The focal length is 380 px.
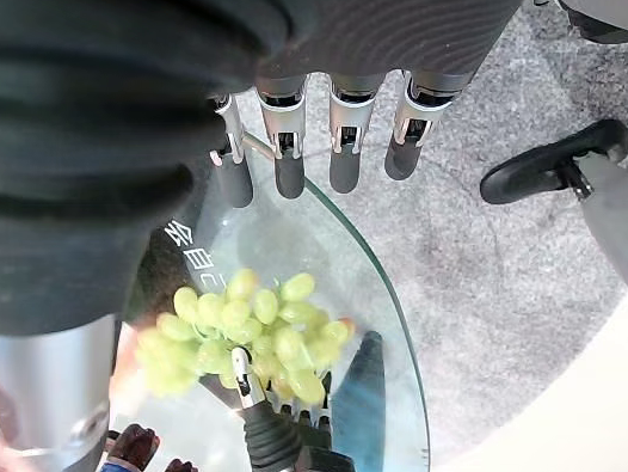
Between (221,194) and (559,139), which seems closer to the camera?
(221,194)

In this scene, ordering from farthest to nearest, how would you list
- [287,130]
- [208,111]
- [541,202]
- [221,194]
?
[541,202], [221,194], [287,130], [208,111]

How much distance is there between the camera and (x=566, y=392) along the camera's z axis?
85.9cm

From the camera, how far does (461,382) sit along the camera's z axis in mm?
933

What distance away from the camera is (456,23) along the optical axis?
0.074 metres

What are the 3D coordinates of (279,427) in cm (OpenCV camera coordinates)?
(-2.6, 14.3, 27.1)

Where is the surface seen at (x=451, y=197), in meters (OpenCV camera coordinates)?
(0.242, -0.065, 0.676)

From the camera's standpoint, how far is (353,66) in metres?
0.084

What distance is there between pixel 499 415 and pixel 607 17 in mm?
1012

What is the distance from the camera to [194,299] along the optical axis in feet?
1.143

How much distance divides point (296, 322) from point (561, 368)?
793 mm

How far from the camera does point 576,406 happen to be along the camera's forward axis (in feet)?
2.878

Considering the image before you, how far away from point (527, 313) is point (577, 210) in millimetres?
239

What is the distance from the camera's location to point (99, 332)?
6.6 centimetres

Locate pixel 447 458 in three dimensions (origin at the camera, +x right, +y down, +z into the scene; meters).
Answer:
(0.422, 0.704, 1.145)

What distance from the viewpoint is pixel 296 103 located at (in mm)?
139

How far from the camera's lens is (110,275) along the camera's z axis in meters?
0.061

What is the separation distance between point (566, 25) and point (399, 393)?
0.509 meters

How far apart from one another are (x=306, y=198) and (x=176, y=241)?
12.9 cm

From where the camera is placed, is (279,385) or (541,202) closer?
(279,385)

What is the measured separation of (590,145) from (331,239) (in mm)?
474

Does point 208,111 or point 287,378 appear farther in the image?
point 287,378

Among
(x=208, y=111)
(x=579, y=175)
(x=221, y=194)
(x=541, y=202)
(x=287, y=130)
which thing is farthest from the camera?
(x=541, y=202)
